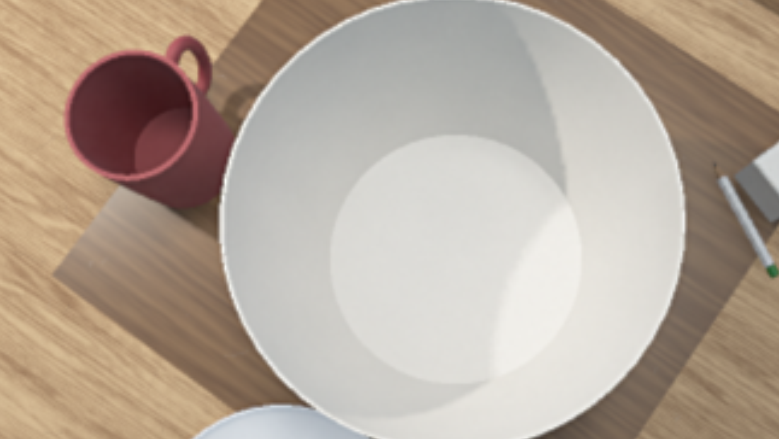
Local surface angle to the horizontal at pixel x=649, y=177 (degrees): 83
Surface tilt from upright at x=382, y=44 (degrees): 7
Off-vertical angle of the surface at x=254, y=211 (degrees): 8
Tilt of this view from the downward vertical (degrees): 13
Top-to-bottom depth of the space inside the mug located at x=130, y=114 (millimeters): 93
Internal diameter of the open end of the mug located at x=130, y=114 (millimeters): 79
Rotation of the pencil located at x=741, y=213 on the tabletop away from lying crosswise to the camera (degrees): 65
